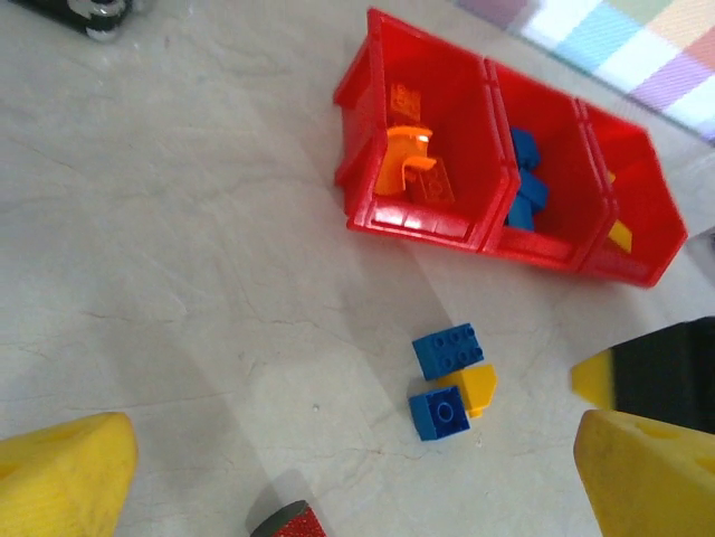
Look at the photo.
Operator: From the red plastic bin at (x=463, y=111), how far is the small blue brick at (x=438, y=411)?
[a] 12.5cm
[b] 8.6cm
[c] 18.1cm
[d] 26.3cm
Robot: [d]
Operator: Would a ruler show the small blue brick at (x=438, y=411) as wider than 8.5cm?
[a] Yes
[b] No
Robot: [b]
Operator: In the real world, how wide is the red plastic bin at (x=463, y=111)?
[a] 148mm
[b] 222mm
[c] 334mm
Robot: [a]
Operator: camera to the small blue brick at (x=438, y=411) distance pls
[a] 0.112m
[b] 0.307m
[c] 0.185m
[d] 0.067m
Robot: [b]
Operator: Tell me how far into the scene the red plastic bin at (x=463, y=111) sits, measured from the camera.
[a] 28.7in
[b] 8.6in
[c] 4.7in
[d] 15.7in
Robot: [d]
